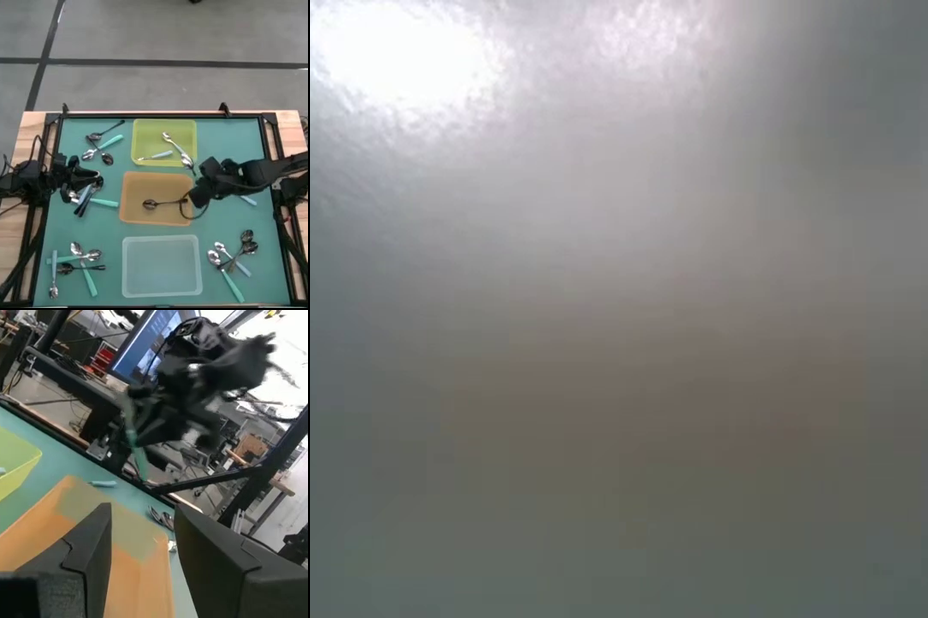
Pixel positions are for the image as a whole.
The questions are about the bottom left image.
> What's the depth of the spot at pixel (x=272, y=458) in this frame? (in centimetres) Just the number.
76.4
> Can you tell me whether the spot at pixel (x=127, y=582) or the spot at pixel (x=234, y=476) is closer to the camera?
spot at pixel (x=127, y=582)
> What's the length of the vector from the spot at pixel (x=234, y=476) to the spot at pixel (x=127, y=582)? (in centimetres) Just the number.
48.5
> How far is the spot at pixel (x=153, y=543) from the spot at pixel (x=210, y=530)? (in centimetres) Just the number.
38.0
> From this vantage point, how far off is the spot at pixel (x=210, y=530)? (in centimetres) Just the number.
8.3
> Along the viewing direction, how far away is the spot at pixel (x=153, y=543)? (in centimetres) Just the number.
44.7
